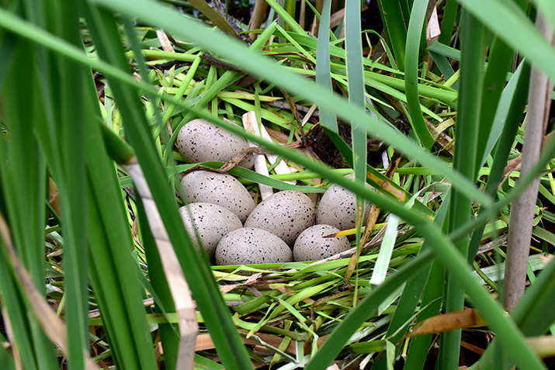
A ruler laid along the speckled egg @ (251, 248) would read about five centimetres.
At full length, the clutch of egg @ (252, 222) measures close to fourteen centimetres.
